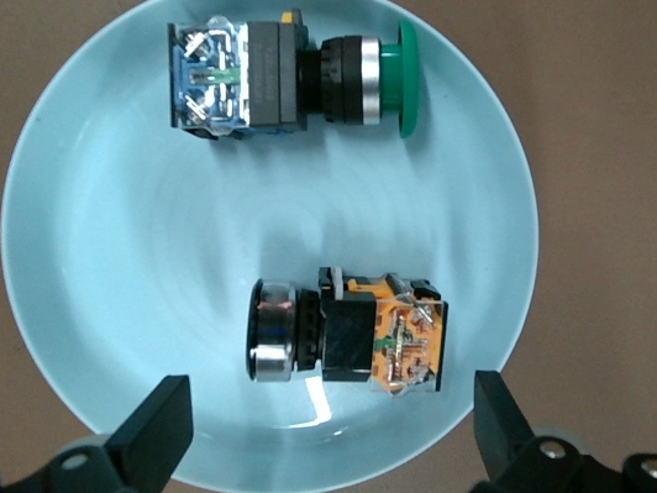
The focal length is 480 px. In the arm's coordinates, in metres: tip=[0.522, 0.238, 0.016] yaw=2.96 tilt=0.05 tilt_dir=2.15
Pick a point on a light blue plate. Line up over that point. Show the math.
Light blue plate: at (143, 227)
Where the gripper would land: (335, 382)
Error right in the image ≈ -0.071 m
Error up in the image ≈ 0.052 m
Image right, in the arm's axes = (cos(yaw), sin(yaw)) = (cos(2.96), sin(2.96)) = (-0.984, 0.181)
Image up, in the arm's axes = (-sin(yaw), cos(yaw)) = (-0.181, -0.984)
Move = error right · image right + error up · image up = -0.071 · (-0.984, 0.181) + 0.052 · (-0.181, -0.984) = (0.060, -0.064) m
New position = tip + move = (0.522, 0.238) + (0.060, -0.064) = (0.582, 0.174) m
Distance to move = √(0.060² + (-0.064)²) = 0.088 m
Lined up already (within 0.02 m)? 0.088 ≥ 0.02, so no
